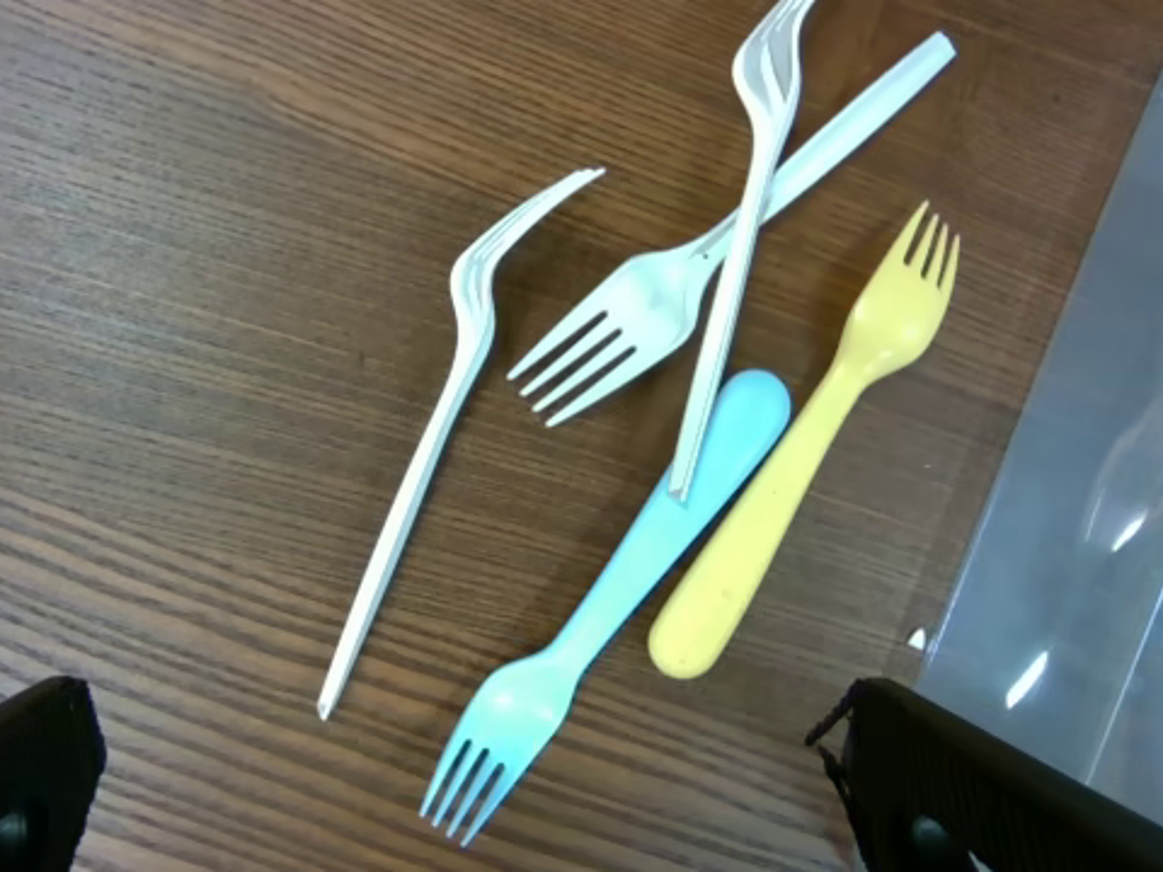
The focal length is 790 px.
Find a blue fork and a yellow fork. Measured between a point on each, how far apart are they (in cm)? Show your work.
Blue fork: pixel (609, 609), depth: about 22.2 cm
Yellow fork: pixel (803, 449), depth: about 23.0 cm
Gap in the image plane: about 7.4 cm
Depth gap = 23.0 - 22.2 = 0.8 cm
Straight-line distance = sqrt(gap in the image plane^2 + depth gap^2) = sqrt(7.4^2 + 0.8^2) = 7.4 cm
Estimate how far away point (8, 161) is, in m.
0.209
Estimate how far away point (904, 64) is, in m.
0.232
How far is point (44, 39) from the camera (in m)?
0.209
